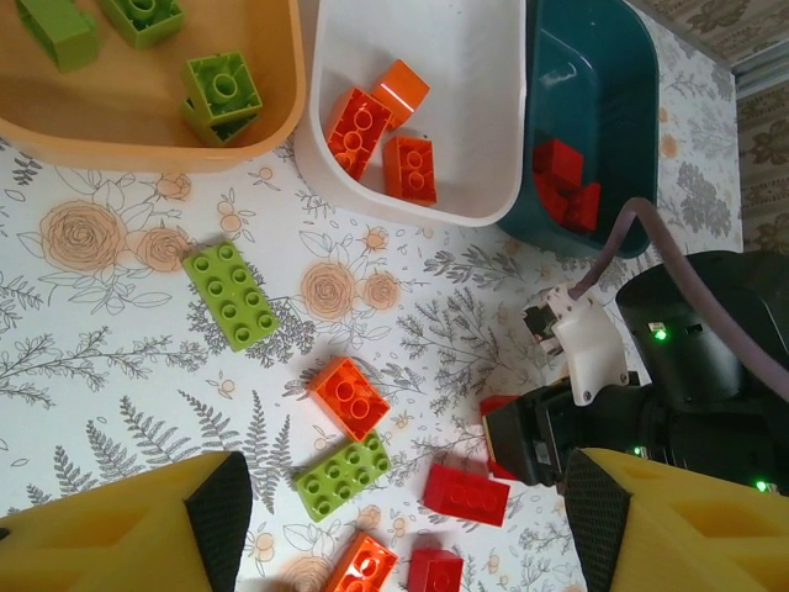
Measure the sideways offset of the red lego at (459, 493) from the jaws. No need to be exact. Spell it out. Right: four centimetres.
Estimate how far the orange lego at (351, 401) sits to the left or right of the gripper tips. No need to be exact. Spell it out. Left: three centimetres.
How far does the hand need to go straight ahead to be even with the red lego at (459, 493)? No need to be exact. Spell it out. Eighteen centimetres.
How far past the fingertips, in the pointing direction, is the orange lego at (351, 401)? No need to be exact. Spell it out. Eighteen centimetres.
